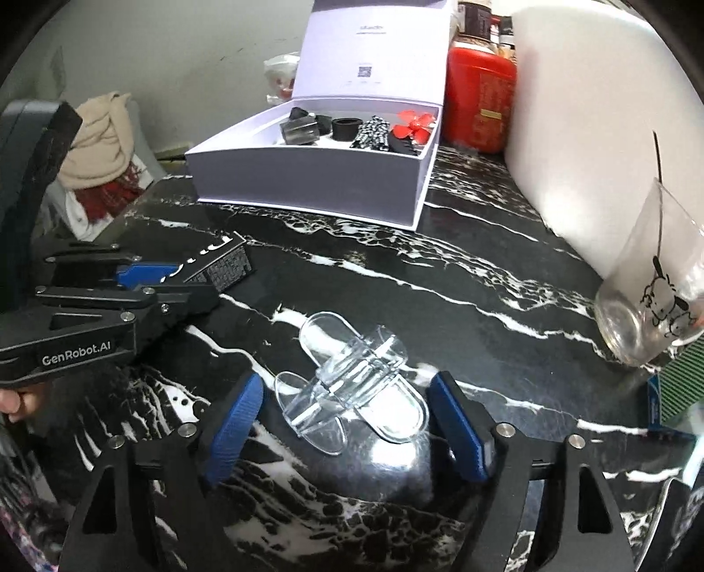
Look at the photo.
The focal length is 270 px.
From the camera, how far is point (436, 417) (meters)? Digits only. 0.112
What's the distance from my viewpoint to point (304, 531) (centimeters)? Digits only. 8.2
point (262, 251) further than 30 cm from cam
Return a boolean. False
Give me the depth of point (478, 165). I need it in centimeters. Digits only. 27.9
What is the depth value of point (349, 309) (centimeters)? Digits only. 15.2
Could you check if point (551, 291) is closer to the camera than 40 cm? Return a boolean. True
